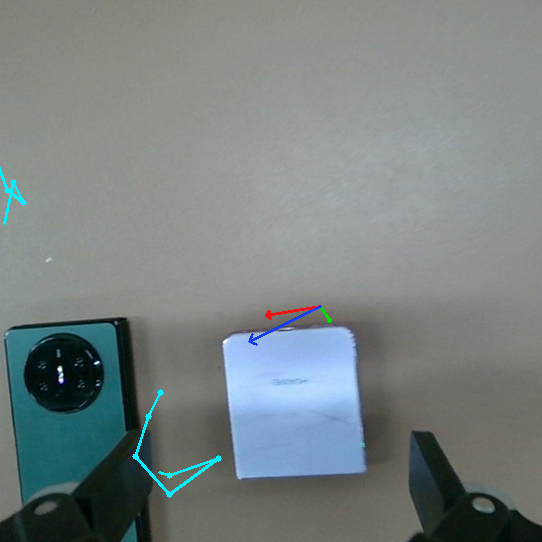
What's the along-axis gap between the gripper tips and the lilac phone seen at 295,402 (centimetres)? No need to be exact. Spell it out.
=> eight centimetres
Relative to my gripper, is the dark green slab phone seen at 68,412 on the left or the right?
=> left
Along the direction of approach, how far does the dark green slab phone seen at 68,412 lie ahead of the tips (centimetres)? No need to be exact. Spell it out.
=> nine centimetres
